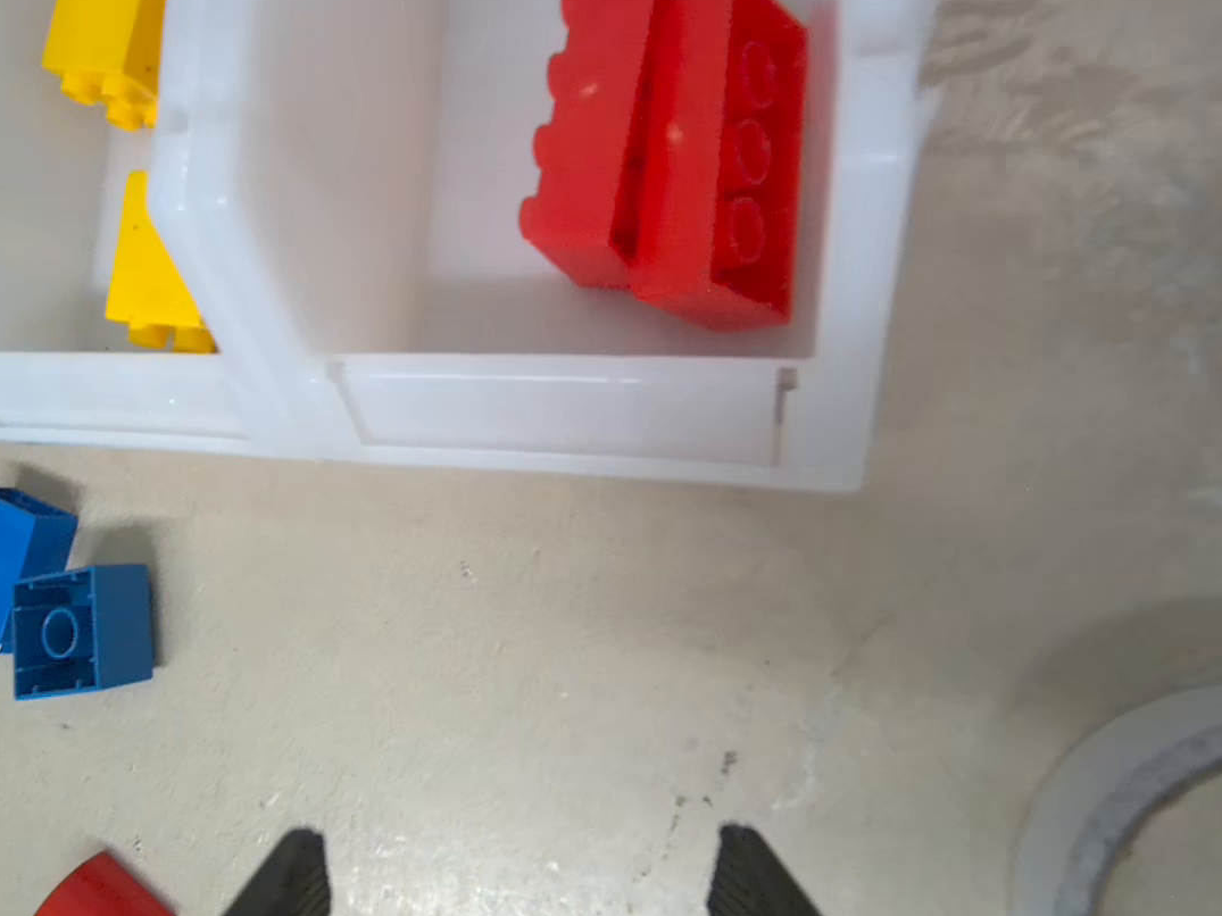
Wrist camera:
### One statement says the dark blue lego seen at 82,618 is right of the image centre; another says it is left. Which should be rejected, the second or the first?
the first

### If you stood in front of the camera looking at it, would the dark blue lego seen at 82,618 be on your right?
yes

